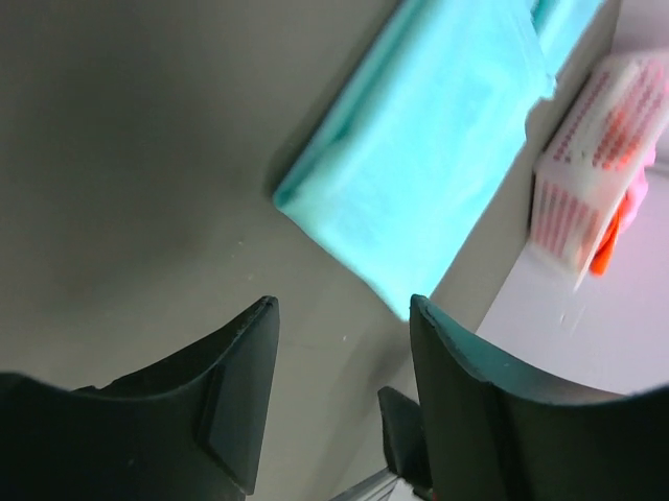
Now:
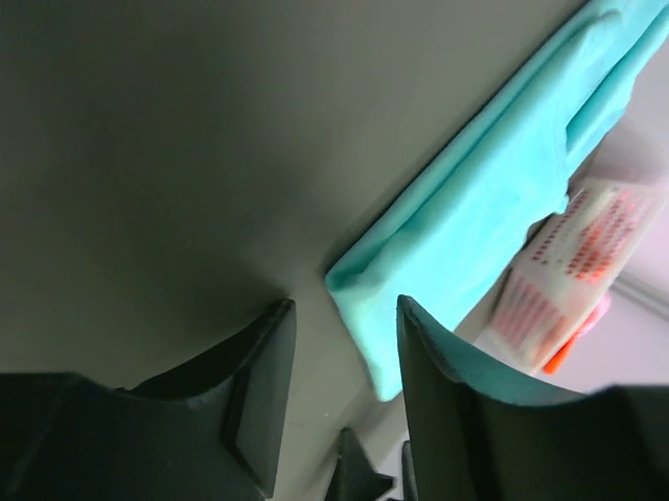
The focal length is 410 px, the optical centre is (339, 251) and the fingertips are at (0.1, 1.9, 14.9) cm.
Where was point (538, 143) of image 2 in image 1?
[494, 23]
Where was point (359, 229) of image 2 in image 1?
[294, 147]
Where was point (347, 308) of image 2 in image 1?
[303, 220]
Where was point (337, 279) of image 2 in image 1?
[283, 197]
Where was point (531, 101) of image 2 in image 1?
out of view
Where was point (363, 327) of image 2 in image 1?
[326, 234]
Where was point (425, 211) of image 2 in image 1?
[358, 115]
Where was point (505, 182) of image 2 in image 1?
[466, 73]
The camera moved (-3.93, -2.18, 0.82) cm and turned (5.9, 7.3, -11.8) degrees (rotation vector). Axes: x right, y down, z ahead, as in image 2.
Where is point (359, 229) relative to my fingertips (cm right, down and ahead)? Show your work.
Match in image 1: (294, 147)
Lens distortion: small
Without the rotation = (294, 147) rotated by (-5.9, -7.3, 11.8) degrees = (260, 177)
Parallax in x = 260 - 359 = -99 px
Pixels from centre = 260 - 339 = -79 px
Depth = (focal length · move right - pixels from centre · move ahead) / parallax = (410 · (-3.93) - (-79) · 0.82) / (-99) = (-1611.3 - (-64.78)) / (-99) = -1546.52 / (-99) = 15.6 cm
Right of the camera = (x - centre x) · depth / focal length = (359 - 339) · 15.6 / 410 = 0.8 cm
Down from the camera = (y - centre y) · depth / focal length = (229 - 251) · 15.6 / 410 = -0.8 cm
Offset = (right, down, depth) - fingertips = (0.8, -0.8, 15.6) - (0.1, 1.9, 14.9) = (0.7, -2.7, 0.7) cm
Between the fingers? no
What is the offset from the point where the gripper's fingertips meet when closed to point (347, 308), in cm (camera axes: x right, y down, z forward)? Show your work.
Match in image 1: (303, 220)
Lens distortion: small
Without the rotation = (303, 220) rotated by (-5.9, -7.3, 11.8) degrees = (253, 250)
Parallax in x = 253 - 347 = -94 px
Pixels from centre = 253 - 339 = -86 px
Depth = (focal length · move right - pixels from centre · move ahead) / parallax = (410 · (-3.93) - (-86) · 0.82) / (-94) = (-1611.3 - (-70.52)) / (-94) = -1540.78 / (-94) = 16.4 cm
Right of the camera = (x - centre x) · depth / focal length = (347 - 339) · 16.4 / 410 = 0.3 cm
Down from the camera = (y - centre y) · depth / focal length = (308 - 251) · 16.4 / 410 = 2.3 cm
Offset = (right, down, depth) - fingertips = (0.3, 2.3, 16.4) - (0.1, 1.9, 14.9) = (0.2, 0.4, 1.5) cm
Between the fingers? maybe
